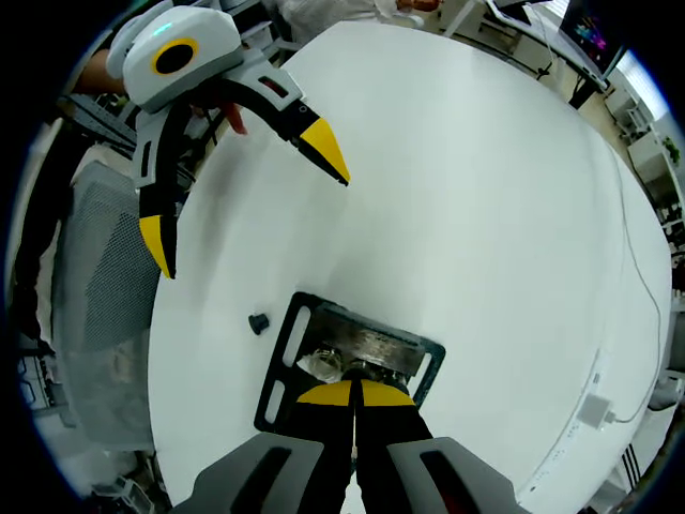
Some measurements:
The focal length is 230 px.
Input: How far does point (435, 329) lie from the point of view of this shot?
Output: about 176 mm
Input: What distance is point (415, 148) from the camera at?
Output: about 195 mm
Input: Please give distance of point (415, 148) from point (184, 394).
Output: about 374 mm
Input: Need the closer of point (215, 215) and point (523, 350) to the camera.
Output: point (523, 350)
